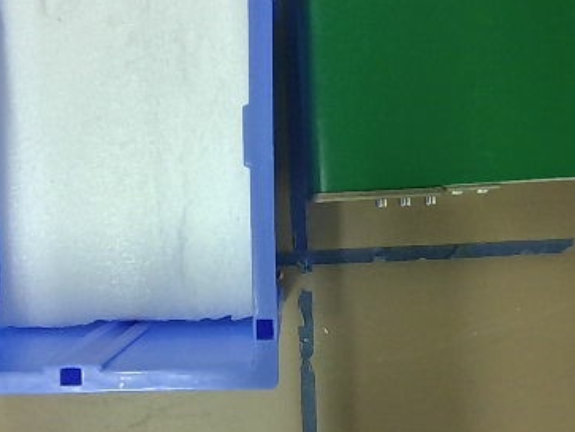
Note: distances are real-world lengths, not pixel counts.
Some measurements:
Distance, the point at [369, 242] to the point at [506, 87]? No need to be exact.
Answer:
137 mm
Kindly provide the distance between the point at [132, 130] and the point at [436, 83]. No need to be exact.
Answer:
188 mm
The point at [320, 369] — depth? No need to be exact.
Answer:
496 mm
